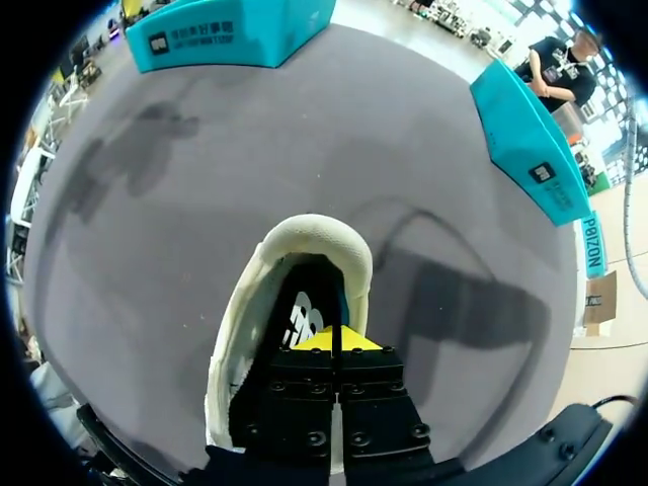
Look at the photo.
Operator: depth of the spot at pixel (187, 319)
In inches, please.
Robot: approx. 6.1 inches
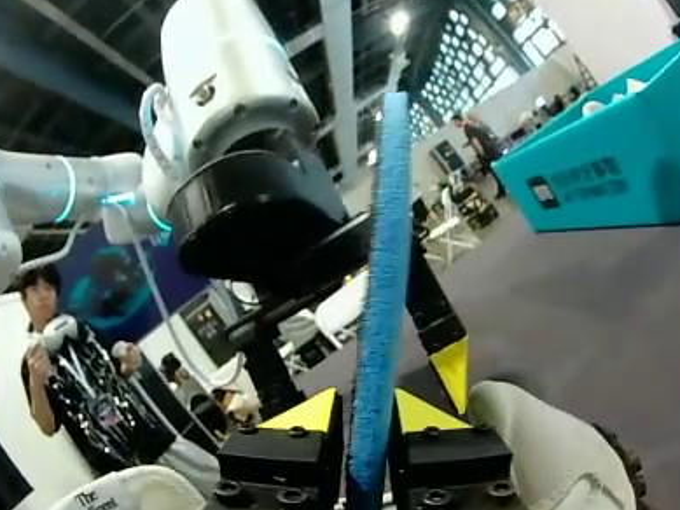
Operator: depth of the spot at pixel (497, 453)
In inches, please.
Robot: approx. 2.7 inches
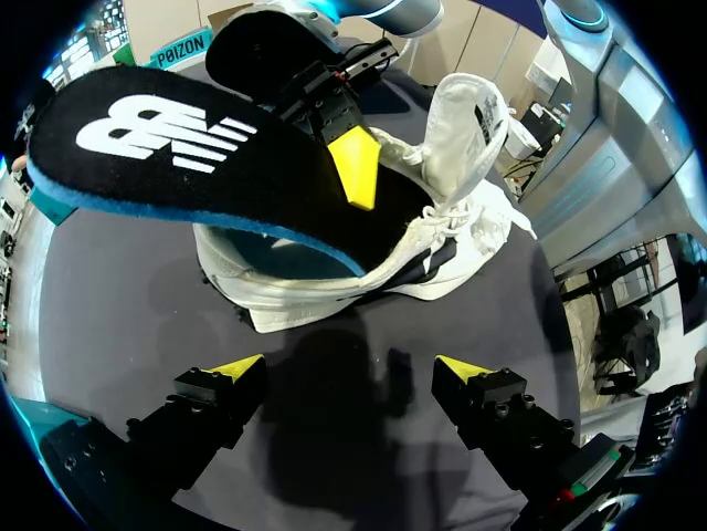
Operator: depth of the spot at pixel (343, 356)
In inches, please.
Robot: approx. 7.4 inches
